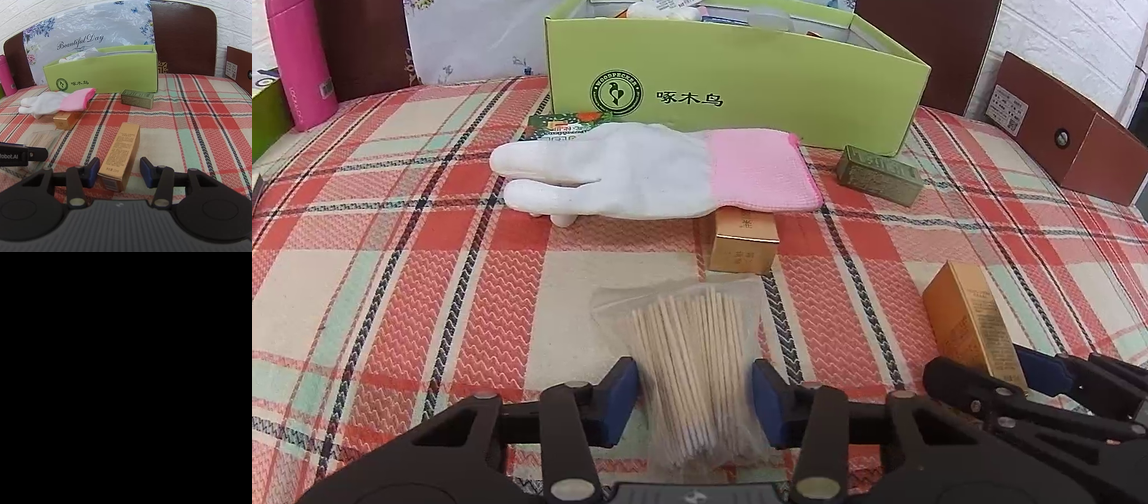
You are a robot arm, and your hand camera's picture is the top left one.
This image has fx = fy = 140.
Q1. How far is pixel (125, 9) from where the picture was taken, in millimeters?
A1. 326 mm.

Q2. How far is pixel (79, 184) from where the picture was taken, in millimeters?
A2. 70 mm.

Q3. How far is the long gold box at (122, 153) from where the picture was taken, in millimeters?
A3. 145 mm.

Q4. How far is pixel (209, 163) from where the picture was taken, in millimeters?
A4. 156 mm.

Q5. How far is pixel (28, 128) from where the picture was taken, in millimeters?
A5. 249 mm.

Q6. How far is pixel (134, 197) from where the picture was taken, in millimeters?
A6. 134 mm.

